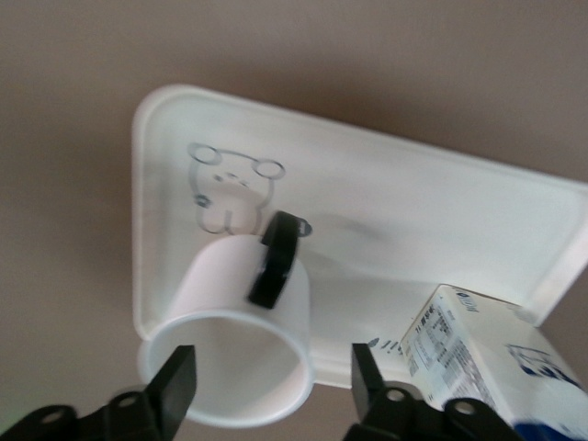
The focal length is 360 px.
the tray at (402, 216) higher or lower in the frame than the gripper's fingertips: higher
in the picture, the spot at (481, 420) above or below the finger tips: below
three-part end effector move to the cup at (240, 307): 1.9 cm to the left, 1.8 cm up and 1.9 cm forward
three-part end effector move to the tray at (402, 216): 8.2 cm to the right, 6.1 cm up and 8.4 cm forward
